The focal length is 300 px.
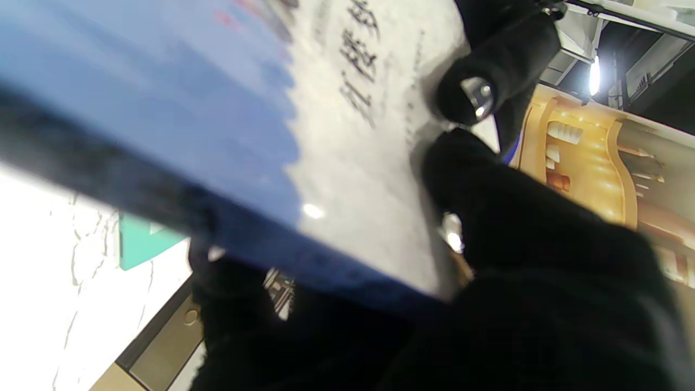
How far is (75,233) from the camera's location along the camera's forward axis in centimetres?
23.7

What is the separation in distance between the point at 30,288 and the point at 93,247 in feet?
0.159

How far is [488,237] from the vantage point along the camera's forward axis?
68mm

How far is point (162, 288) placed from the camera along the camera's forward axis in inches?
15.20

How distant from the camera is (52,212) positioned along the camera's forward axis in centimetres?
21.4

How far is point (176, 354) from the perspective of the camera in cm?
48.5

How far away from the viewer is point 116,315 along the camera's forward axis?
326 millimetres

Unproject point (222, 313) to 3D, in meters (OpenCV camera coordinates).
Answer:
(-0.036, 0.036, 0.091)

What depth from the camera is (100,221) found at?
0.827 feet

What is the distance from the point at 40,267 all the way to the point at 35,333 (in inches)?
2.60

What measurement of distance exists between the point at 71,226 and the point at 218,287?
0.719ft

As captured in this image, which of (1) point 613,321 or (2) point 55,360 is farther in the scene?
(2) point 55,360

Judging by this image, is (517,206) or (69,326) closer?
(517,206)

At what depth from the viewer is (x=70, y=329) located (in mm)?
273

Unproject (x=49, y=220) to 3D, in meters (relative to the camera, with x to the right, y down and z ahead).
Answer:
(-0.212, 0.017, 0.213)

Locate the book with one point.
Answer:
[272, 136]

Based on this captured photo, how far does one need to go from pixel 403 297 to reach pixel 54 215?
0.269m
